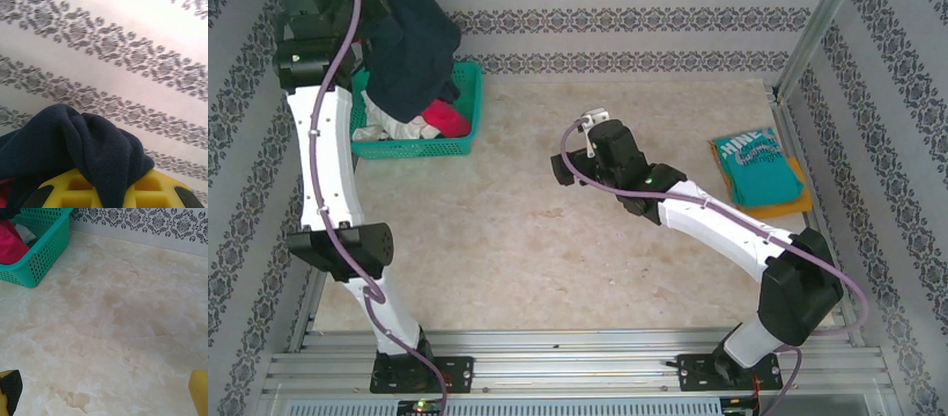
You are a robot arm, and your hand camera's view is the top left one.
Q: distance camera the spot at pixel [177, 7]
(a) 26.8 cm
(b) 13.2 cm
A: (a) 26.8 cm
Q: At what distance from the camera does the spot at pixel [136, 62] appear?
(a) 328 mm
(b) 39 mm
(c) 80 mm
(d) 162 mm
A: (a) 328 mm
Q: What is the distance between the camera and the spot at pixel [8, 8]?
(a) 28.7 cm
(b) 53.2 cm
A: (a) 28.7 cm
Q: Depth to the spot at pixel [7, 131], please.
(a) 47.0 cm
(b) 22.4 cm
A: (a) 47.0 cm
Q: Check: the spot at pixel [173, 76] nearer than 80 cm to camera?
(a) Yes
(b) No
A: (a) Yes
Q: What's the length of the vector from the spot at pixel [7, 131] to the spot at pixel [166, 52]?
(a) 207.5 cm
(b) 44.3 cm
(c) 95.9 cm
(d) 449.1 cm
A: (b) 44.3 cm
